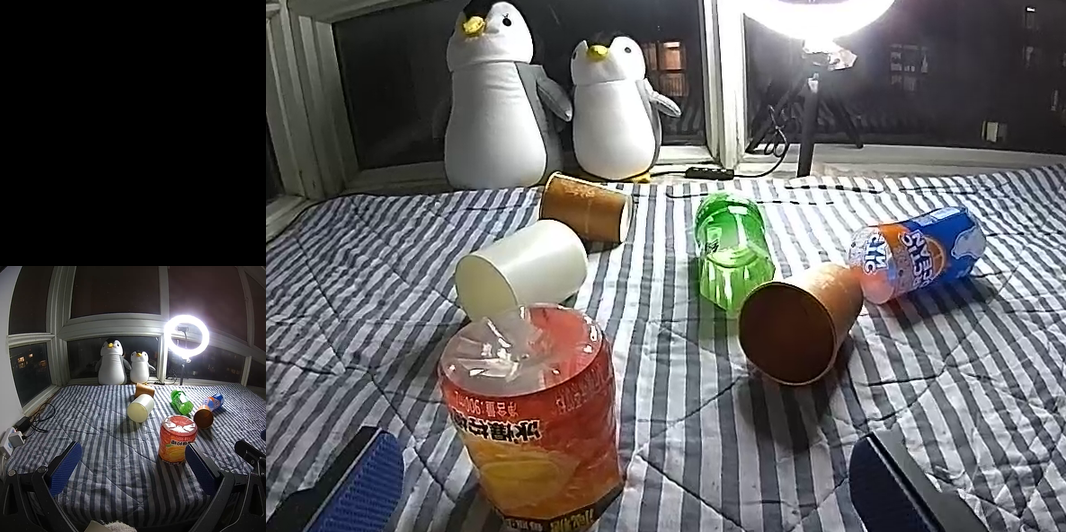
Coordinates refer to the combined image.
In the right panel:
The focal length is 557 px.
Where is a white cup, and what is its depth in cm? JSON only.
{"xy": [525, 271], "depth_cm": 42.3}
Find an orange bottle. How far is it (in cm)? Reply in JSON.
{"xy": [537, 415], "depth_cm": 23.1}
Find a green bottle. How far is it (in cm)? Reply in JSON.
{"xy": [735, 250], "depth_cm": 42.6}
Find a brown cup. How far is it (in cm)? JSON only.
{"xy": [797, 319], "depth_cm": 36.7}
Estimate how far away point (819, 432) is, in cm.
31.4
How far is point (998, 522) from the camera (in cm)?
22.8
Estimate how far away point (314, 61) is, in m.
0.813
